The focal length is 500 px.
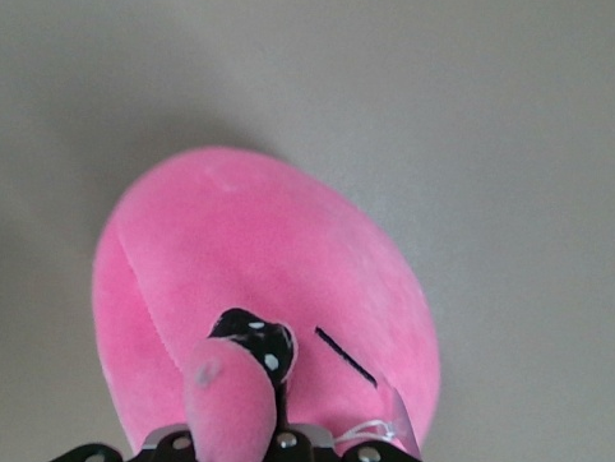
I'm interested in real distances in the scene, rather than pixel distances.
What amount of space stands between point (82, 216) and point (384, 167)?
0.696ft

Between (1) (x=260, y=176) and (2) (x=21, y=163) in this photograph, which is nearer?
(1) (x=260, y=176)

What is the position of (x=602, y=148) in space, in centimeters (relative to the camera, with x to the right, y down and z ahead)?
(20.0, -5.6, 34.4)

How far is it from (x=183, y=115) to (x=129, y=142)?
0.041m

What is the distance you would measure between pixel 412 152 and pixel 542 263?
119mm

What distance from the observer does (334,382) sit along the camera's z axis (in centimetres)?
17.9

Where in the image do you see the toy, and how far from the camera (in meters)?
(263, 271), 0.208 meters

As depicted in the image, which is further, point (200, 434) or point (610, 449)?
point (610, 449)

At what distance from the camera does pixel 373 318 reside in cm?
22.0

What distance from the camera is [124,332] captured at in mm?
202

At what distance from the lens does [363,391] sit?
0.597ft

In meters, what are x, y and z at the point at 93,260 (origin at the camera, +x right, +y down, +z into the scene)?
(-0.150, 0.021, 0.338)

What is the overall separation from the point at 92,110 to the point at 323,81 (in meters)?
0.159

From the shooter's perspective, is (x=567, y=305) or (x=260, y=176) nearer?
(x=260, y=176)

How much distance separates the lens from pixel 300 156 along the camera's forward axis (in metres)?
0.337

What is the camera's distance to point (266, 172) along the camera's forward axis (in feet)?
0.924

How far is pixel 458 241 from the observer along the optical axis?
1.138 feet

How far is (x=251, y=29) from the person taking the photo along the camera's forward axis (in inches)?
12.89
